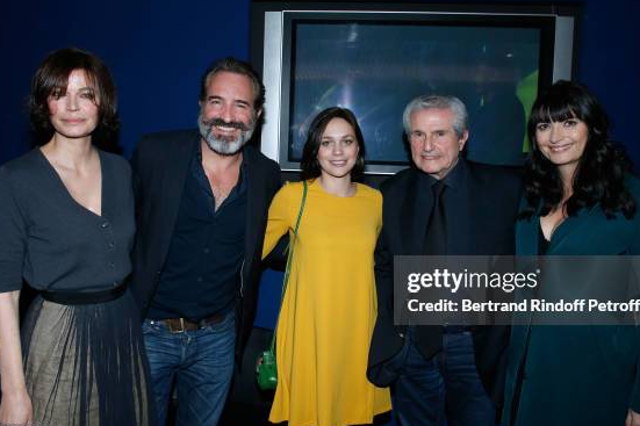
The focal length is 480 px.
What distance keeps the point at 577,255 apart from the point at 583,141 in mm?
432

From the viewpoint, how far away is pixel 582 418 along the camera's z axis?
5.81 ft

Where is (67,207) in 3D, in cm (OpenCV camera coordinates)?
(-85, -2, 165)

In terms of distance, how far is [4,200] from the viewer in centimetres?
156

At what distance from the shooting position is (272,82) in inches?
111

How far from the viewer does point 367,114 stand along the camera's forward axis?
2821 mm

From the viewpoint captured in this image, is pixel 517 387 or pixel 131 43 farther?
pixel 131 43

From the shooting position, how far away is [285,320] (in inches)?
88.4

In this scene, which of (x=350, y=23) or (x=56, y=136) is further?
(x=350, y=23)

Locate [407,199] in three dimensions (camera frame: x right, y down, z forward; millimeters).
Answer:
(396, -64, 2178)

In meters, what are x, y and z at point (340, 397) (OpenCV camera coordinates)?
(0.09, 0.82, 2.15)

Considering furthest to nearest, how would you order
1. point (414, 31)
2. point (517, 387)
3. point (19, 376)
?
point (414, 31) > point (517, 387) > point (19, 376)

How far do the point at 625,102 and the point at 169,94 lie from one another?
2676 millimetres

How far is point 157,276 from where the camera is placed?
2.06 m

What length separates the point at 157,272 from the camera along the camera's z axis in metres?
2.05

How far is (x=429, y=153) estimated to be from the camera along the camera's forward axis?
2062 millimetres

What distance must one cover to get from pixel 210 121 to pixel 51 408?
1.24m

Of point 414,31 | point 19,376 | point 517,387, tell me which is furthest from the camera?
point 414,31

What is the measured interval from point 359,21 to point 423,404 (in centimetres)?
207

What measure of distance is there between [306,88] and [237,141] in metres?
0.85

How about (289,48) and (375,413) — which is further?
(289,48)

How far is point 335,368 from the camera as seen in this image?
2123 mm

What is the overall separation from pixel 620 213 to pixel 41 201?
6.55 ft
